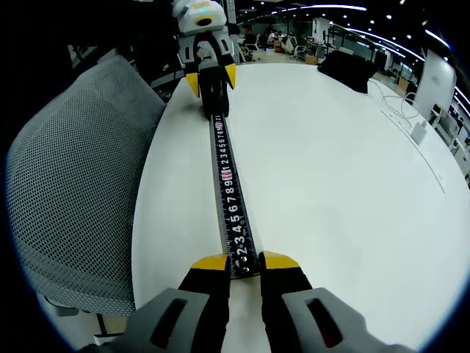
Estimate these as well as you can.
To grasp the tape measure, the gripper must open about 0.027 m.
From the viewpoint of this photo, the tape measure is 0.130 m away.
